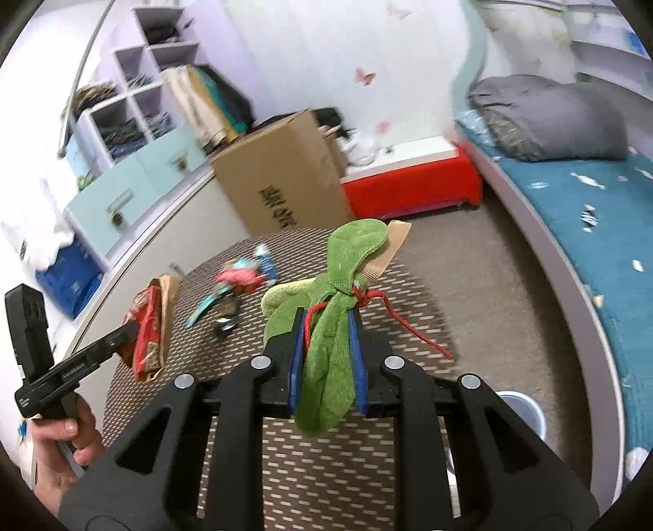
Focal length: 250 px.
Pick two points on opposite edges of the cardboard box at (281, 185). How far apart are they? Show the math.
Actual size ≈ 54.2 cm
Endpoints: (234, 207), (335, 161)
Size in the image = √((335 - 234)² + (207 - 161)²) = 111 px
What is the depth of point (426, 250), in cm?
124.8
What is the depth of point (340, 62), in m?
1.193
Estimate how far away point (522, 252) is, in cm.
96.1
